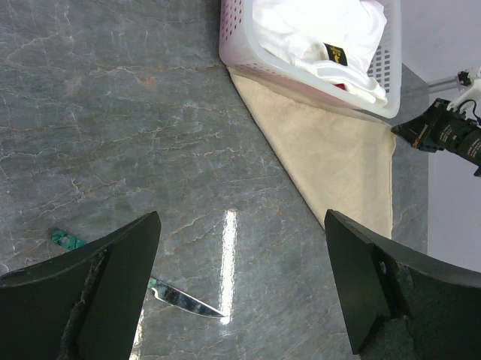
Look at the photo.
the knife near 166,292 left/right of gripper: left
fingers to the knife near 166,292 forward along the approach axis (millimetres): 35
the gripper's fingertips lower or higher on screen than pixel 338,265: higher
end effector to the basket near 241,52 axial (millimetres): 242
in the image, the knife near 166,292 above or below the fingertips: below
